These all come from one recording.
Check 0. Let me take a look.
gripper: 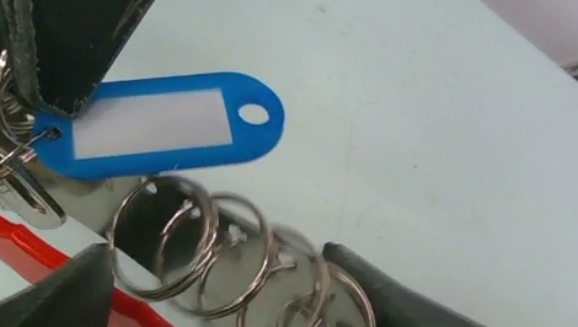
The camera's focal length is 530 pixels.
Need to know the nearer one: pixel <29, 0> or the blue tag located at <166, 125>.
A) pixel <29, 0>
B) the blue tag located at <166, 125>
A) pixel <29, 0>
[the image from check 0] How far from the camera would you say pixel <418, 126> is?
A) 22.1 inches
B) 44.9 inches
A) 22.1 inches
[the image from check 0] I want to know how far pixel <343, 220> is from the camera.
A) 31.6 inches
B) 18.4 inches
B) 18.4 inches
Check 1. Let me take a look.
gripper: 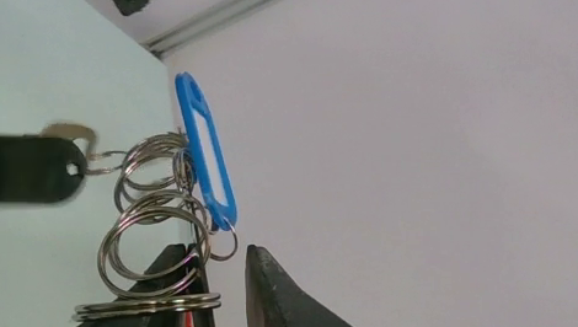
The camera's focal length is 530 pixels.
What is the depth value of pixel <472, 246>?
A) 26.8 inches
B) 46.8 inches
A) 26.8 inches
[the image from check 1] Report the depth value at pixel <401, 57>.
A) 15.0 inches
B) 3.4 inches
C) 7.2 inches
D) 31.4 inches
D) 31.4 inches
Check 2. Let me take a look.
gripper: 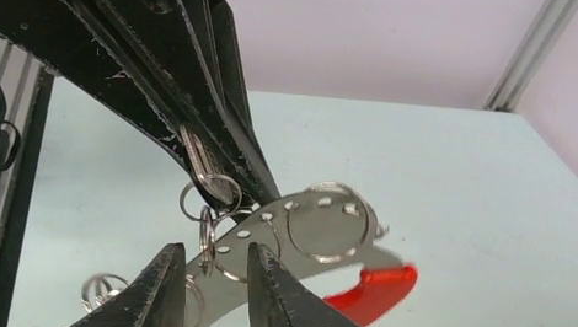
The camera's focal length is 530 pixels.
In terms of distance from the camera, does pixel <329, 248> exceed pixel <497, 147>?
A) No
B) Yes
A) No
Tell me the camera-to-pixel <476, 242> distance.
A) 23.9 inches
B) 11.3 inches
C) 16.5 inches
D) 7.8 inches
A) 23.9 inches
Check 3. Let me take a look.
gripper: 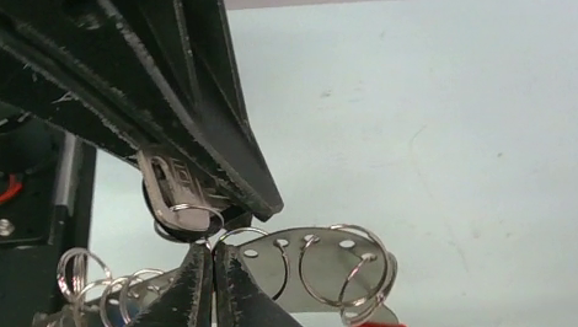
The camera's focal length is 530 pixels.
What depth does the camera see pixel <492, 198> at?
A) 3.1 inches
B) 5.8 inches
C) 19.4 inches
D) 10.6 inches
C) 19.4 inches
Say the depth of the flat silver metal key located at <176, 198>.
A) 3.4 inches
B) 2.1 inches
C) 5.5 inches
C) 5.5 inches
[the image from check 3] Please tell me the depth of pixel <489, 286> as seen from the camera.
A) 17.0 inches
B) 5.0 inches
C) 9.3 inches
A) 17.0 inches
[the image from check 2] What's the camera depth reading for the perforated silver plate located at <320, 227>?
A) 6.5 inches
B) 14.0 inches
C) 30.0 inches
A) 6.5 inches
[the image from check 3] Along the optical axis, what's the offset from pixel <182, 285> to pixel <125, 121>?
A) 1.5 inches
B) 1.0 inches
B) 1.0 inches
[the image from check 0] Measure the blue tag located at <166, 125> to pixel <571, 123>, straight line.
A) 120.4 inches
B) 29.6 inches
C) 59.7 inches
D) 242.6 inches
B) 29.6 inches
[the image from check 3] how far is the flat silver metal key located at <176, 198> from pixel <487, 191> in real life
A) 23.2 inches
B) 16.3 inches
B) 16.3 inches
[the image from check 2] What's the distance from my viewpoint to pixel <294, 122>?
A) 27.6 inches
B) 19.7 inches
A) 27.6 inches
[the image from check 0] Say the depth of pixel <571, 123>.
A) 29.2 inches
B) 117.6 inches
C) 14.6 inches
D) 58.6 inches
A) 29.2 inches
